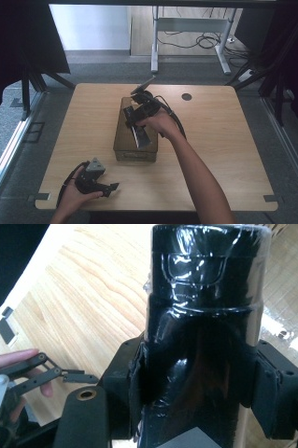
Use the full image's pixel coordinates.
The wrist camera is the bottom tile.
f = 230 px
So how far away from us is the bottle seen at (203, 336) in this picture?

0.070 m

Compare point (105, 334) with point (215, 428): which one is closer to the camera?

point (215, 428)

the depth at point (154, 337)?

0.078 m

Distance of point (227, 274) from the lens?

0.065 m

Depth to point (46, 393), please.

0.265 m

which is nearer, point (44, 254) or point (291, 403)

point (291, 403)

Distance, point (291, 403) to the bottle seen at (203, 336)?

0.035 m

